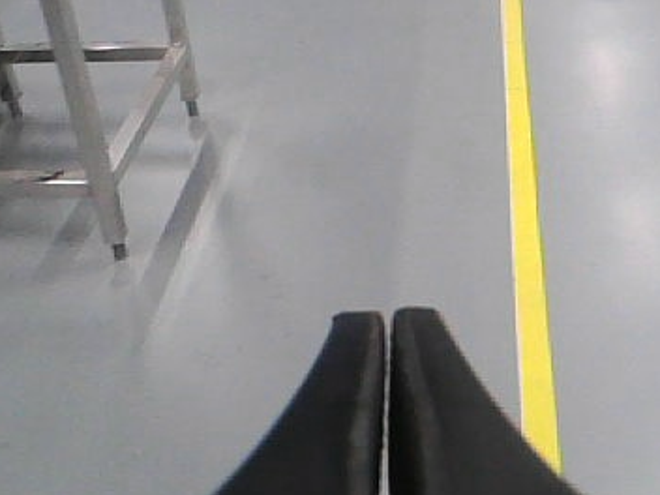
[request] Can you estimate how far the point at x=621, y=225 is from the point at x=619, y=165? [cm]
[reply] Roughly 21.4 cm in a straight line.
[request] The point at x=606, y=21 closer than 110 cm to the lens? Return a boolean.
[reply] false
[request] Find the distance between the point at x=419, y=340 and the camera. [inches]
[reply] The point at x=419, y=340 sits about 4.3 in away.
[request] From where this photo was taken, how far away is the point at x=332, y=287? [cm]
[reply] 173.2 cm, roughly.
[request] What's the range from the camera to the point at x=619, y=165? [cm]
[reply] It's roughly 196.3 cm from the lens.
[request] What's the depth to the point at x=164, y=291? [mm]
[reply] Estimated at 1776 mm.
